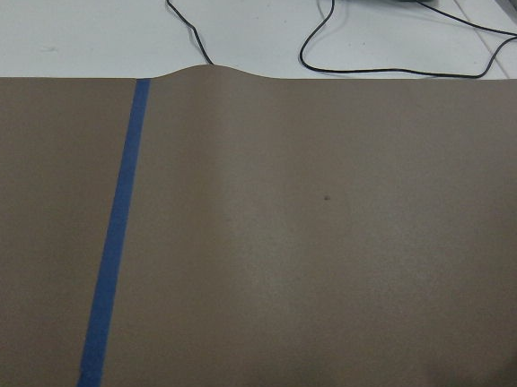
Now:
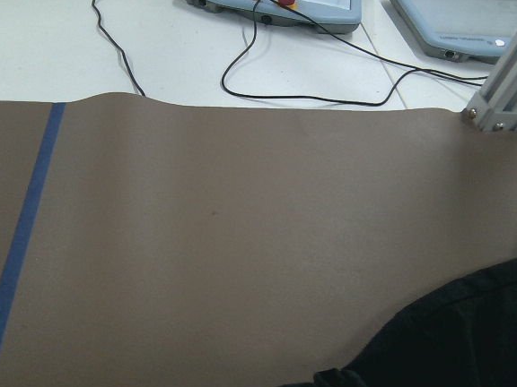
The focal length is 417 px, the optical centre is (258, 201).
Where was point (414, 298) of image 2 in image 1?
out of view
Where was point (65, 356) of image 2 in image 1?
[177, 362]
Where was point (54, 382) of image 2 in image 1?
out of view
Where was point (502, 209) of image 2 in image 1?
out of view
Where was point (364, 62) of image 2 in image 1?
[456, 30]
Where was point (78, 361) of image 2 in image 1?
[192, 369]
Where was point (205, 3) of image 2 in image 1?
out of view
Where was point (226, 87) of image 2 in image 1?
[305, 62]
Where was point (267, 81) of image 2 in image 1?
[349, 54]
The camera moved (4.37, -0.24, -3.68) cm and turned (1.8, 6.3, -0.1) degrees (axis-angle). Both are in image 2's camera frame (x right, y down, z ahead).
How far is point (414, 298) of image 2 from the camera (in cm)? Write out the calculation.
Same point in image 1: out of view, so can't triangulate
Depth by eye ≈ 27.0 cm
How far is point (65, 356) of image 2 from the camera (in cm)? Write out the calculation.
Same point in image 1: (177, 362)
Lens distortion: small
Without the rotation = (177, 362) rotated by (-1.8, -6.3, 0.1) degrees = (126, 382)
Parallax in x = 126 − 65 = 61 px
Pixels from centre = 126 − 258 = -132 px
Depth = (focal length × move right − pixels from centre × move ahead) / parallax = (417 × 4.37 − (-132) × (-3.68)) / 61 = (1822.29 − 485.76) / 61 = 1336.53 / 61 = 21.9 cm
